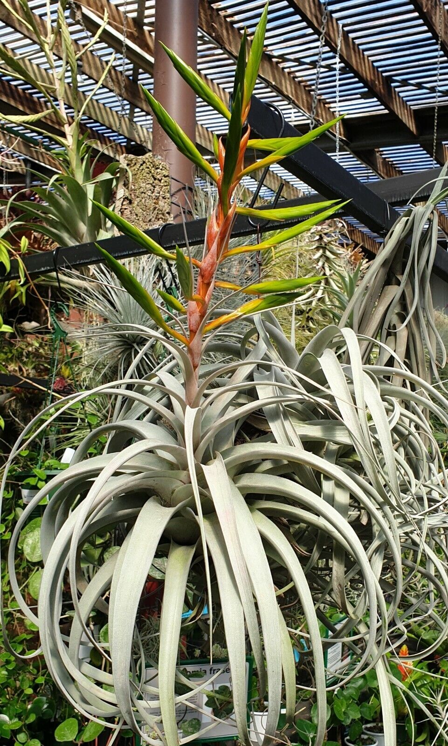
What distance separates the pointed green bract at column 232, row 145 from the orange inflorescence stalk at column 214, row 254? Roughly is fine. Say it as you would aloud. Answer: fifteen centimetres
